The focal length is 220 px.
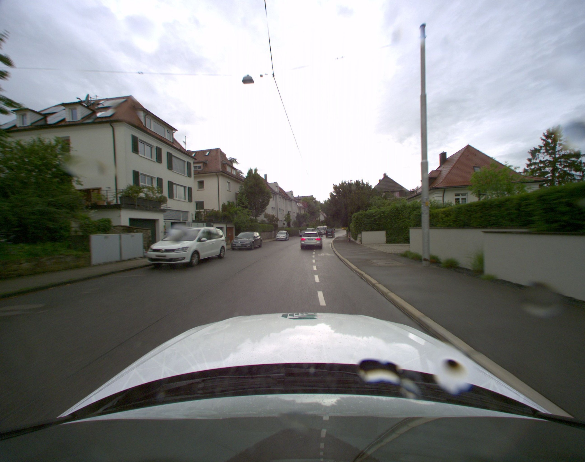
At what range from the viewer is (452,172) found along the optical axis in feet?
80.3

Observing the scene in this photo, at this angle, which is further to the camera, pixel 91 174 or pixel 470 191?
pixel 470 191

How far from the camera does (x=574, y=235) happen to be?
4.08 meters

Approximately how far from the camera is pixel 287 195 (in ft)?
206

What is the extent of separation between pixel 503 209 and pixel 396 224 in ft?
49.4

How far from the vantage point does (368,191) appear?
30035 mm

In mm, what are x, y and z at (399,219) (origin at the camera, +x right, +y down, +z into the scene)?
(9869, -953, 20937)

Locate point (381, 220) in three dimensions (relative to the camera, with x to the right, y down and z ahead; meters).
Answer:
(8.26, -0.84, 21.26)

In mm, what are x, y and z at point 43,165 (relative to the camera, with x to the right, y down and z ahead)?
(-12425, -3138, 10760)

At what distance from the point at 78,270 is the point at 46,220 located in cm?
263

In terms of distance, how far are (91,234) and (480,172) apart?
28793mm

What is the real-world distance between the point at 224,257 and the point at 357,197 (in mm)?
20934

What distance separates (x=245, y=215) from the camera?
1185 inches

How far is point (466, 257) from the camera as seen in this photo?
7.25m

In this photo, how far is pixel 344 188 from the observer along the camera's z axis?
3079 centimetres

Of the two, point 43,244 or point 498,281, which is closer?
point 498,281

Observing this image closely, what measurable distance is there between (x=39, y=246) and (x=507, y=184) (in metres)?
28.7

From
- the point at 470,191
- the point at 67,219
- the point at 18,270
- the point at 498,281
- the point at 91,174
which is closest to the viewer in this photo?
the point at 498,281

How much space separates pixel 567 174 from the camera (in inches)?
1249

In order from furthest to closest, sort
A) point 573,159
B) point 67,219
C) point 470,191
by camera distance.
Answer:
point 573,159 → point 470,191 → point 67,219

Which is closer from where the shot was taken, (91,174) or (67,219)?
(67,219)

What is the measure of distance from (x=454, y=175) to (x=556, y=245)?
953 inches

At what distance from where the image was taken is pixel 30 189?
9090 mm
